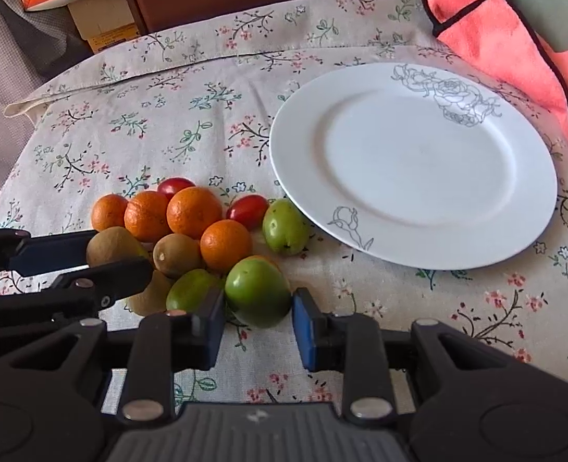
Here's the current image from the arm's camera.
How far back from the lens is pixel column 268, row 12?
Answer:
35.1 centimeters
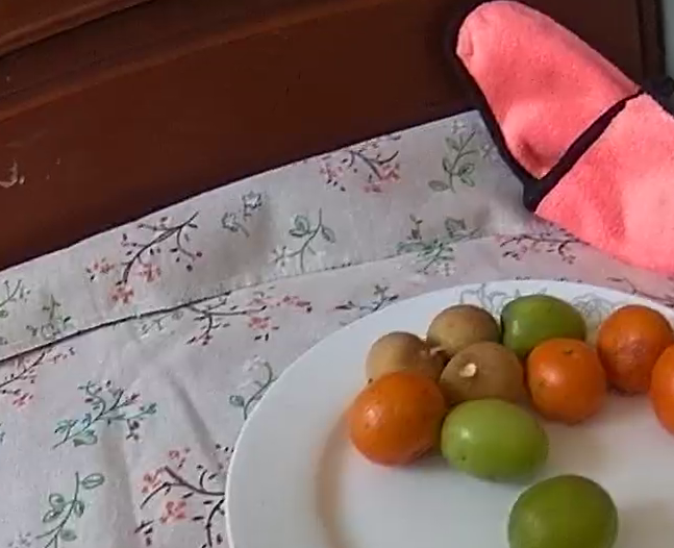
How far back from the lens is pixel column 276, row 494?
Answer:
24.8 centimeters
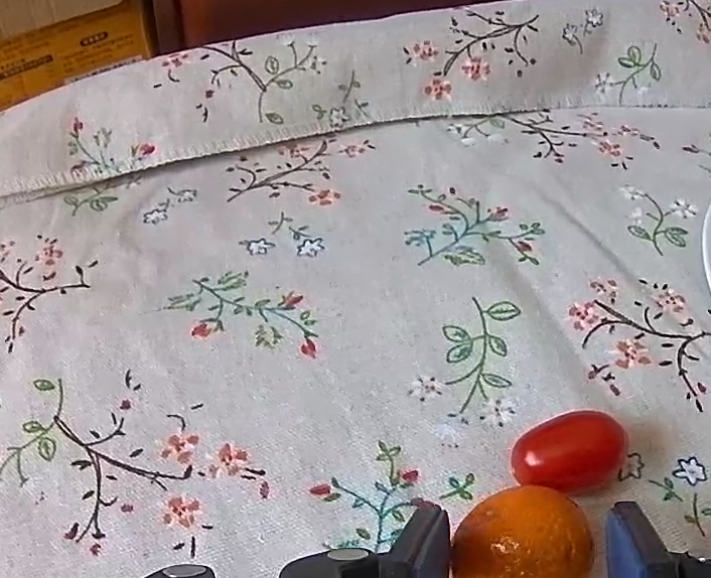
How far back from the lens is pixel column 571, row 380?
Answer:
21.6 centimeters
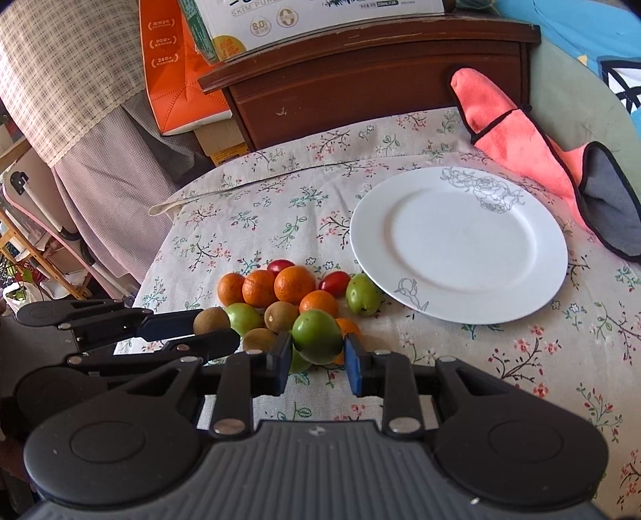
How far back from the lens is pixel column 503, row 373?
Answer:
16.4 centimeters
